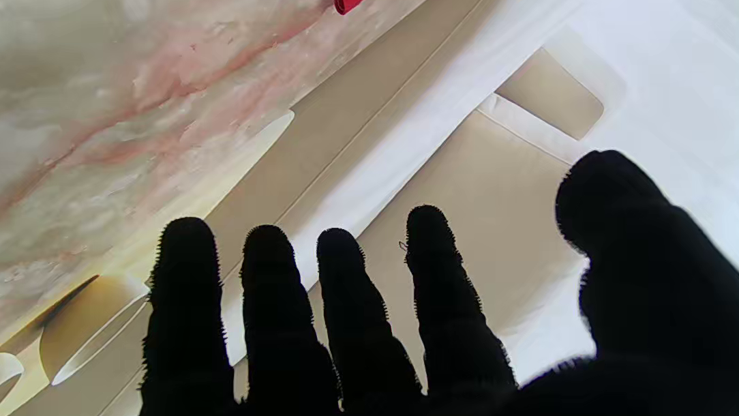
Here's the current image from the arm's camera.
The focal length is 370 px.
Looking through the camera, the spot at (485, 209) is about 17.2 in away.
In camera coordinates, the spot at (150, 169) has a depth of 12.6 in.
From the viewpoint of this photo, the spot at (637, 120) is 19.0 in away.
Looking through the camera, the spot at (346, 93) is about 17.1 in away.
